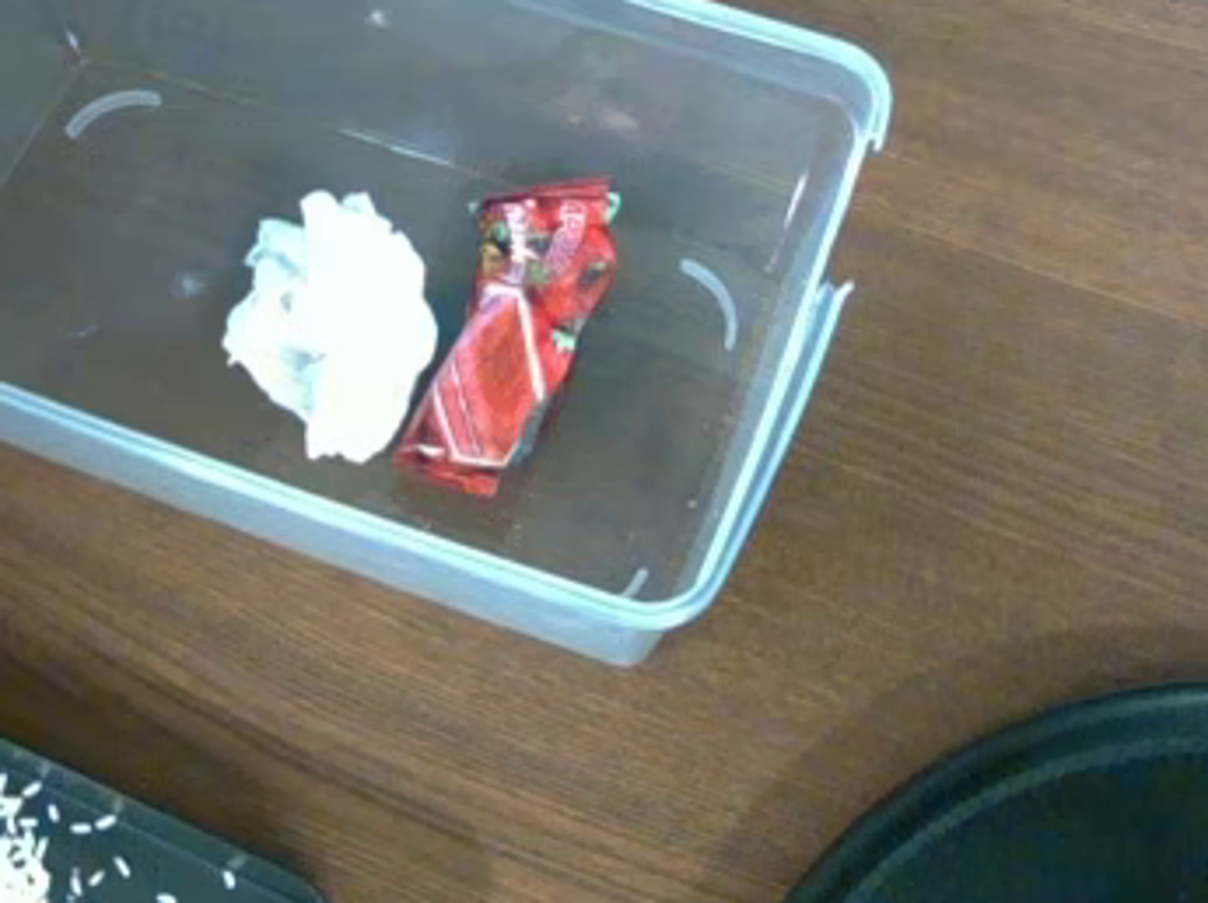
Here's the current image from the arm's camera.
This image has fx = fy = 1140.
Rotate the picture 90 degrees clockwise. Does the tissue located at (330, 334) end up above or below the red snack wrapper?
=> above
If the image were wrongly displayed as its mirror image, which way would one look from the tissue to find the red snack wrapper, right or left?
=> left
